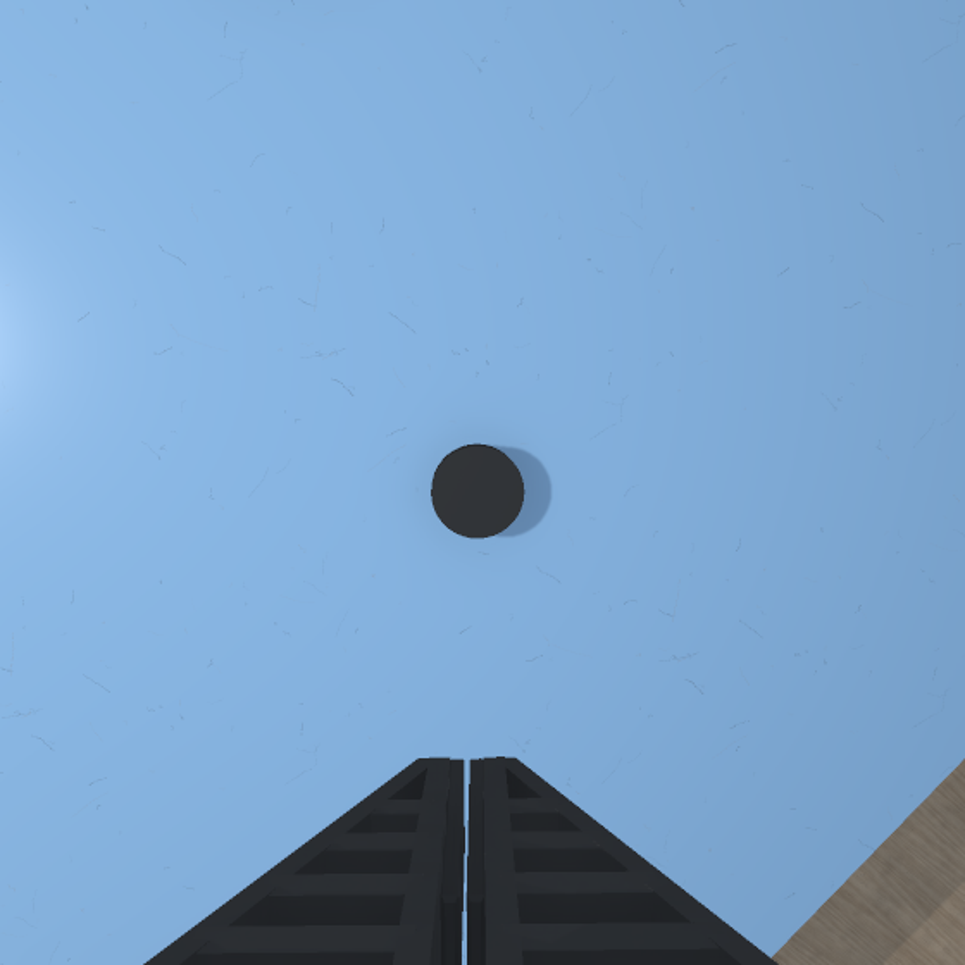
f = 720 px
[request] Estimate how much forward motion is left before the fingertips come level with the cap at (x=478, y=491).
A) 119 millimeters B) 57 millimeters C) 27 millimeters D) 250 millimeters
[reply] D)
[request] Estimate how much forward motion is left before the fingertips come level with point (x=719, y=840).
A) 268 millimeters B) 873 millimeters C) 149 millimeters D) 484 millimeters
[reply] A)
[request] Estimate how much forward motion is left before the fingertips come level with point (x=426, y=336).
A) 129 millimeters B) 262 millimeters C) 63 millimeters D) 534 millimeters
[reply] B)
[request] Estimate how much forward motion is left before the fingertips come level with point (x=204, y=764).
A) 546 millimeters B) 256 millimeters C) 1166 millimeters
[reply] B)
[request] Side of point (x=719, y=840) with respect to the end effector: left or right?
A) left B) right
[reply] B)
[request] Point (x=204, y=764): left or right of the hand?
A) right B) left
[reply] B)
